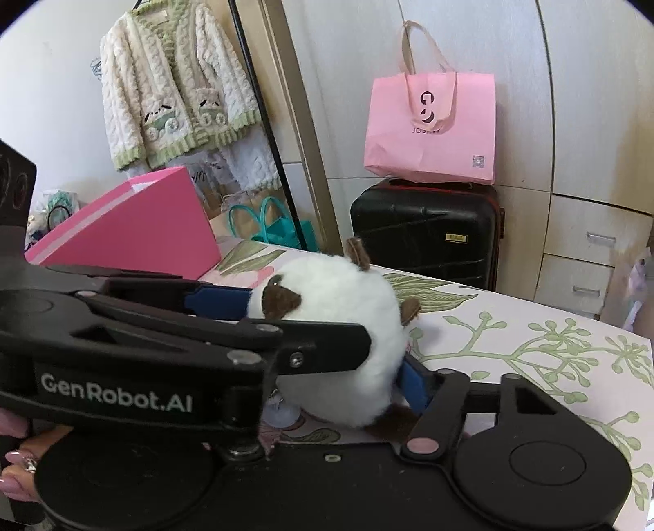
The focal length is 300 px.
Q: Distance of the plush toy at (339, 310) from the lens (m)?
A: Around 0.115 meters
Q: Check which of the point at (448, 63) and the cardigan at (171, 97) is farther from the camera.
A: The cardigan at (171, 97)
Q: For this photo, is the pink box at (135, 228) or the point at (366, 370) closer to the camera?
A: The point at (366, 370)
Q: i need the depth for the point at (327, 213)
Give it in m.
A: Around 1.243 meters
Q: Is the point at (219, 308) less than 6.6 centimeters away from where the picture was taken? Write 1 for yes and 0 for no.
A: 0
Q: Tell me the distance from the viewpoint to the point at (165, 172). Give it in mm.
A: Around 284 millimeters
